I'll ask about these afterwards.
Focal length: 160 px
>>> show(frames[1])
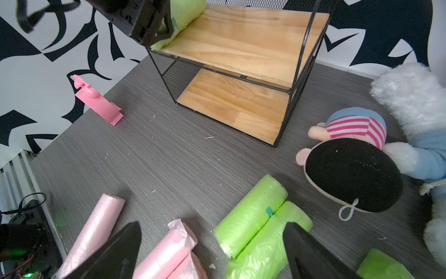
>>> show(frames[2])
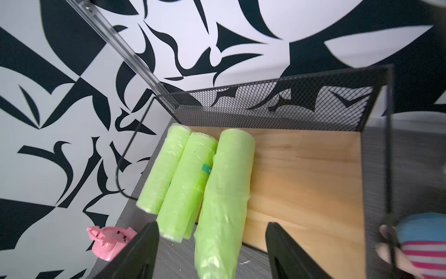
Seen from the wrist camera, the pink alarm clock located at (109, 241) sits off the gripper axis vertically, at 271 millimeters down.
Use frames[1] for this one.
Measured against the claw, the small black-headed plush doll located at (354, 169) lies right.
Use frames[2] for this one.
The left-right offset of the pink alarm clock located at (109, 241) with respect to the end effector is 249 millimeters left.
